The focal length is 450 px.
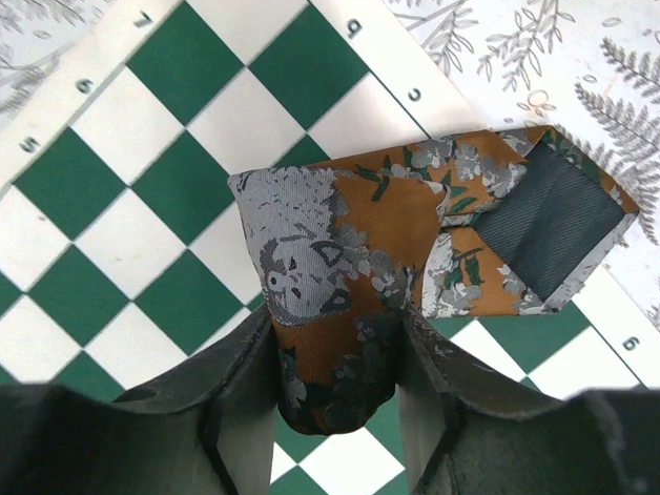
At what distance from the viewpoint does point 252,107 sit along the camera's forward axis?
19.3 centimetres

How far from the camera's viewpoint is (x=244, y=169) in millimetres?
198

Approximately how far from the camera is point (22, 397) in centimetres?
3.4

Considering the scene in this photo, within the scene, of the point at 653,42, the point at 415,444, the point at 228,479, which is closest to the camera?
the point at 228,479

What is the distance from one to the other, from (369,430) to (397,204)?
140 millimetres

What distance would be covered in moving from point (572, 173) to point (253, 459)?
0.528 ft

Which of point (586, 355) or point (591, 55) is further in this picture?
point (586, 355)

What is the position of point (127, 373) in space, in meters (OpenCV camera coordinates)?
(-0.097, 0.061, 0.219)

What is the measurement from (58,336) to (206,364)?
167mm

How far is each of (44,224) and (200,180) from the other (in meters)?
0.076

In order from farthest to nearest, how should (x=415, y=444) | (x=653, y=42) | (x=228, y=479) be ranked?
(x=653, y=42)
(x=415, y=444)
(x=228, y=479)

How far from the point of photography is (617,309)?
196 mm

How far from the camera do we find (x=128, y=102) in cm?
19.7

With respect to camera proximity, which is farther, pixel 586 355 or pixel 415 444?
pixel 586 355

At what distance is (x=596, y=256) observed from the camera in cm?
18.3

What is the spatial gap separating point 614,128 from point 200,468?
0.201 meters

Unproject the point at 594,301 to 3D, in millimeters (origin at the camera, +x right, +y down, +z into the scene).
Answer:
(118, 24, 196)

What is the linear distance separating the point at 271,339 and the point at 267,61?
0.128 m

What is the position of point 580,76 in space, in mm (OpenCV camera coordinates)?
(103, -71, 182)

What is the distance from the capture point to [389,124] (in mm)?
190

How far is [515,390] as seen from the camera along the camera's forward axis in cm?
7.4

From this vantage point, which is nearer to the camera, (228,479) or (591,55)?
(228,479)

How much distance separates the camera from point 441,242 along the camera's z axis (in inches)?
7.37
